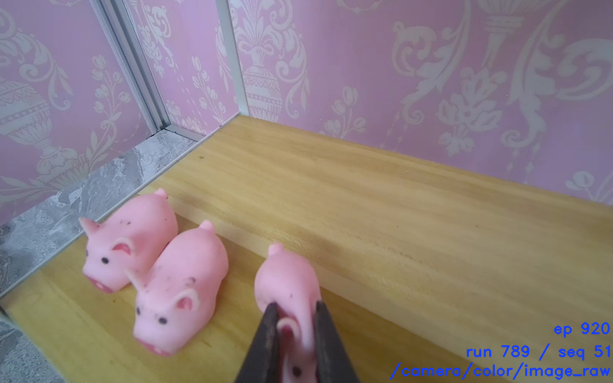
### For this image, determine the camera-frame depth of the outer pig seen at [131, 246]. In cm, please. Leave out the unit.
10.9

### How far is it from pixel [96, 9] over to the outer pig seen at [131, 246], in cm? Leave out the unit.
55.0

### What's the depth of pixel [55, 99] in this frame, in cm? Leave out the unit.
41.3

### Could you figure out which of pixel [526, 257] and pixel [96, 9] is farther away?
pixel [96, 9]

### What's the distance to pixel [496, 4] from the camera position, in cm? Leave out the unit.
21.0

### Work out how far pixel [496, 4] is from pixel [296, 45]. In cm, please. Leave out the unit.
20.6

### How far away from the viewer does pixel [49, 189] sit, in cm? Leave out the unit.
45.2

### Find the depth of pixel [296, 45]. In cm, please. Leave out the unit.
31.6

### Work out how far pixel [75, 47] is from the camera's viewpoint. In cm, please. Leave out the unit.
41.3

